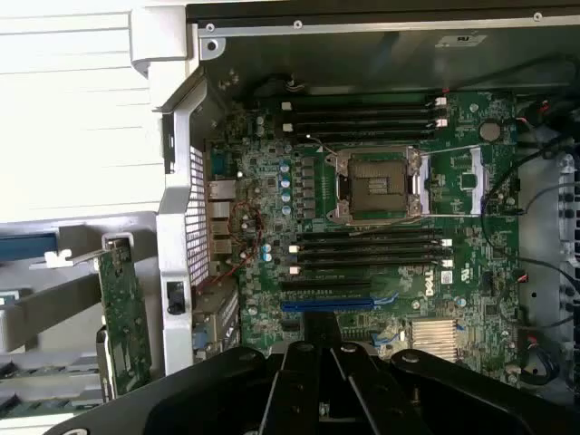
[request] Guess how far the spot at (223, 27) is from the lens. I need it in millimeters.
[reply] 206 millimeters.
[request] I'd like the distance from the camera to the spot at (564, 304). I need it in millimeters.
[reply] 382 millimeters.
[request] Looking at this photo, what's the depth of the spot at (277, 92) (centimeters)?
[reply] 34.7 centimeters.
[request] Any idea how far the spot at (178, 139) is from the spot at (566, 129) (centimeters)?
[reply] 37.9 centimeters.
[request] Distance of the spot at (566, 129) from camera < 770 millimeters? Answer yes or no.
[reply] Yes.
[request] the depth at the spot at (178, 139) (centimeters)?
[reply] 22.2 centimeters.
